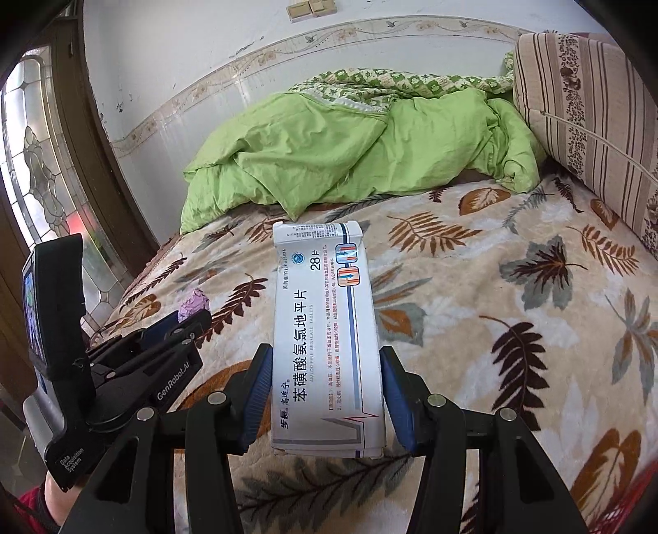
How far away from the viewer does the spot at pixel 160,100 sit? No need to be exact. 27 in
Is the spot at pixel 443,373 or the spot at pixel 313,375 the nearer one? the spot at pixel 313,375
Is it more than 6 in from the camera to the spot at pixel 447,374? yes
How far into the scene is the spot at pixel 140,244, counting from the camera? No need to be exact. 37 in
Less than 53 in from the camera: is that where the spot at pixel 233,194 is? yes
